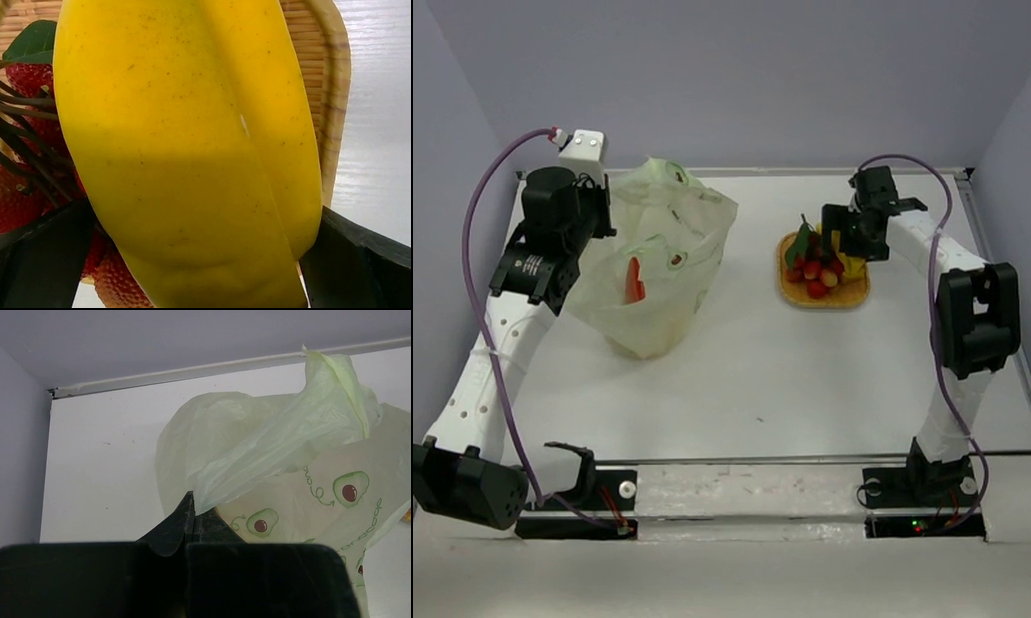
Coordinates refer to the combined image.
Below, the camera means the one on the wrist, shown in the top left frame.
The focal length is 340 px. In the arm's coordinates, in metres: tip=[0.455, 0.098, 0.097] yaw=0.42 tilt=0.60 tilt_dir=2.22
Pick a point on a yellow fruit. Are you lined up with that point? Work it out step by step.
Yellow fruit: at (184, 138)
Spot straight below the gripper: (191, 202)
Error right in the image ≈ 0.010 m (as if seen from straight overhead; perspective puts the point's pixel left of the landing spot)
Error up in the image ≈ 0.043 m
Image right, in the arm's axes = (cos(yaw), sin(yaw)) = (cos(0.42), sin(0.42)) = (0.913, 0.408)
Image up, in the arm's axes = (-sin(yaw), cos(yaw)) = (-0.408, 0.913)
Move = error right * image right + error up * image up = 0.010 * (0.913, 0.408) + 0.043 * (-0.408, 0.913) = (-0.008, 0.043) m
Target = tip + move = (0.455, 0.098) + (-0.008, 0.043) = (0.447, 0.141) m
Length of the move = sqrt((-0.008)^2 + 0.043^2) = 0.044 m
Lined up (within 0.02 m)? 0.044 >= 0.02, so no
